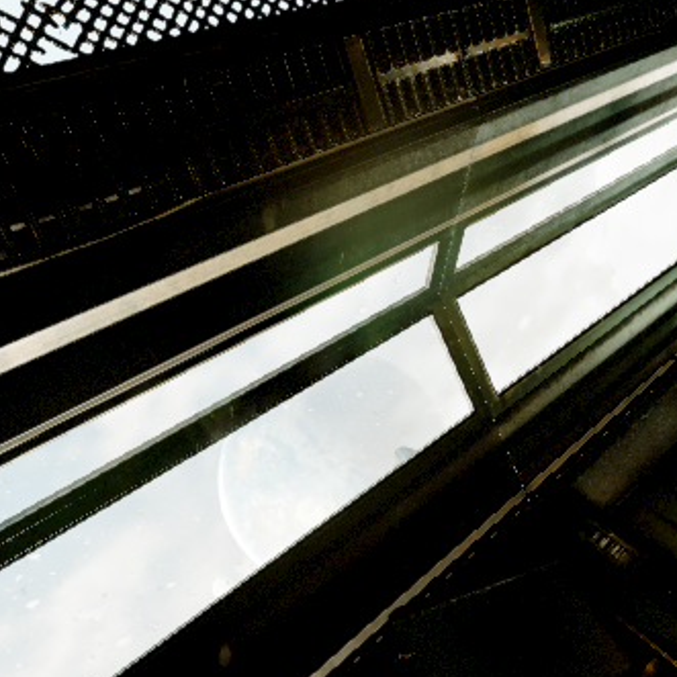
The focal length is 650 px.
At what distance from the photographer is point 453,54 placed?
2.82m

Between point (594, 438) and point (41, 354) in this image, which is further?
point (594, 438)

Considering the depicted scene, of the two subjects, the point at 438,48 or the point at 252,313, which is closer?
the point at 252,313

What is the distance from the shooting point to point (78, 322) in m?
1.94

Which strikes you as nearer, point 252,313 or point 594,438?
point 252,313

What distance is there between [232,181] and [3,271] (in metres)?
0.78

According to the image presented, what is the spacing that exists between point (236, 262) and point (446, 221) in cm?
126

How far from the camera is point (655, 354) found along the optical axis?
177 inches

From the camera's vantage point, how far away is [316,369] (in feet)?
9.88

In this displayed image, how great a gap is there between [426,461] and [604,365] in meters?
1.57

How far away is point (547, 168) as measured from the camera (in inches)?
142

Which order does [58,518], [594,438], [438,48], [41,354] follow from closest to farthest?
[41,354], [58,518], [438,48], [594,438]

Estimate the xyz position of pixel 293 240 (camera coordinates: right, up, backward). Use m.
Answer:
(-0.17, 0.35, -2.45)

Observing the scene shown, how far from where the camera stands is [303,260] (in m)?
2.55

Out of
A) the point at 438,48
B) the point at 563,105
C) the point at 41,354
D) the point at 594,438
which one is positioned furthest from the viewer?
the point at 594,438

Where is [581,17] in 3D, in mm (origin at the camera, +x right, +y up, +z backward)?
(1163, 1530, -3363)

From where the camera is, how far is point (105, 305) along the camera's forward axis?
198 cm

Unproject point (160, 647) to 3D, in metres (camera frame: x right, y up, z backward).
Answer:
(-0.69, -1.20, -2.42)

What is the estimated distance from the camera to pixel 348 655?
9.36 ft

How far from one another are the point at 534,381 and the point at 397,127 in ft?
6.00

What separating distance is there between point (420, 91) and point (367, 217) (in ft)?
1.79

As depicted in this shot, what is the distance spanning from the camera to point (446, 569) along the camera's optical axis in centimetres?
324

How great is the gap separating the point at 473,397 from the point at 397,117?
5.06 ft
